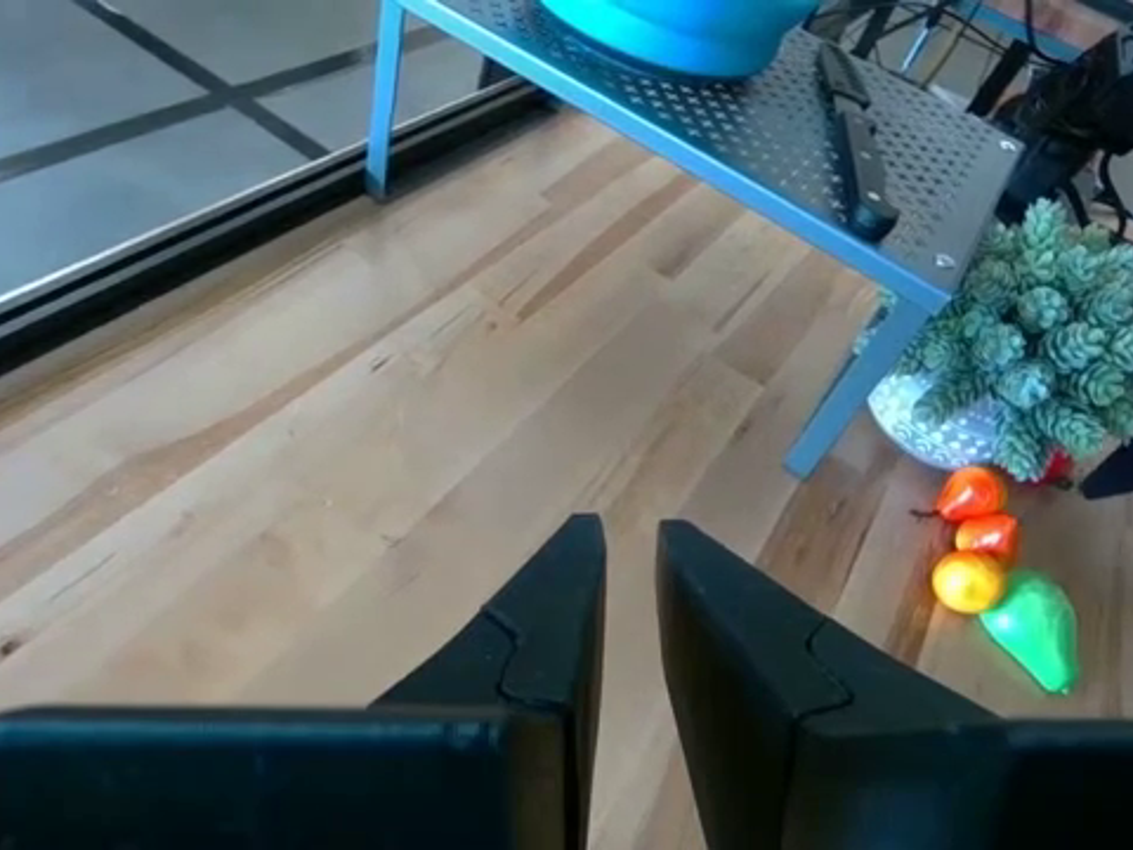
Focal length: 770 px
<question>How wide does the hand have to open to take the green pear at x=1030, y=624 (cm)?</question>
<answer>It's about 4.5 cm across.</answer>
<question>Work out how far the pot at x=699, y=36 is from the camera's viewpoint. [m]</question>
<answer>It's 0.355 m away.</answer>
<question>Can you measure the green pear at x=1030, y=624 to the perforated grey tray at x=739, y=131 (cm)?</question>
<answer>I get 28.0 cm.</answer>
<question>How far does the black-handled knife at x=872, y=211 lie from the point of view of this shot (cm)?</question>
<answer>Roughly 32.4 cm.</answer>
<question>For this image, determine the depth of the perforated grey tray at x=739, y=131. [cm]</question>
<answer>The camera is 36.8 cm from the perforated grey tray at x=739, y=131.</answer>
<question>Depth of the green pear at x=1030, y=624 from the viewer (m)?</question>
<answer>It's about 0.372 m away.</answer>
